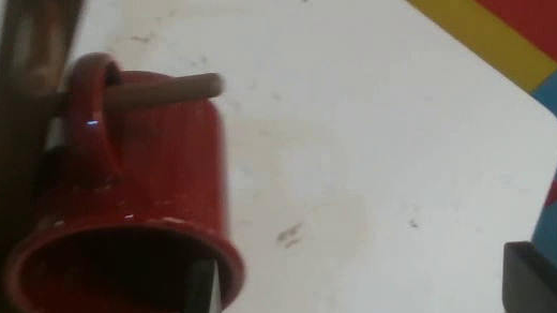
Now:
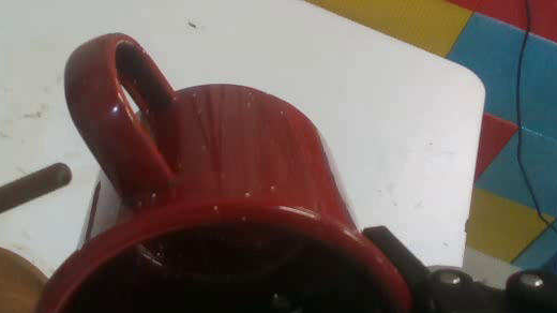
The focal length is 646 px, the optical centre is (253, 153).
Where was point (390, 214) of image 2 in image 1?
[451, 230]
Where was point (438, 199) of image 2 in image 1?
[500, 230]
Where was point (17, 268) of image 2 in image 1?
hidden
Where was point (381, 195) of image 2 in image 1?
[447, 210]
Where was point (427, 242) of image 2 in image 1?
[481, 267]
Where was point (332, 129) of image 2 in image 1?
[413, 134]
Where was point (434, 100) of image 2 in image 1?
[516, 135]
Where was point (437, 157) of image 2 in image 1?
[507, 189]
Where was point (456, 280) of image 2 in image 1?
on the gripper
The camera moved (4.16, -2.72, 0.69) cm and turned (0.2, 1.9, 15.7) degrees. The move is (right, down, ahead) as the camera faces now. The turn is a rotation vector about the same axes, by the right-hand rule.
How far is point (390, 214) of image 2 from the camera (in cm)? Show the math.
Same point in image 1: (451, 230)
Lens distortion: small
Without the rotation = (451, 230) rotated by (-0.2, -1.9, -15.7) degrees = (442, 178)
Disparity in x = 442 - 390 = 52 px
Pixels from centre = 442 - 253 = 189 px
Depth = (focal length * move right - pixels from centre * move ahead) / disparity = (646 * 4.16 - 189 * 0.69) / 52 = (2687.36 - 130.41) / 52 = 2556.95 / 52 = 49.2 cm
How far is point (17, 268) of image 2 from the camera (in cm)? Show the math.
Same point in image 1: hidden, so can't triangulate
Depth by eye ~ 37.2 cm
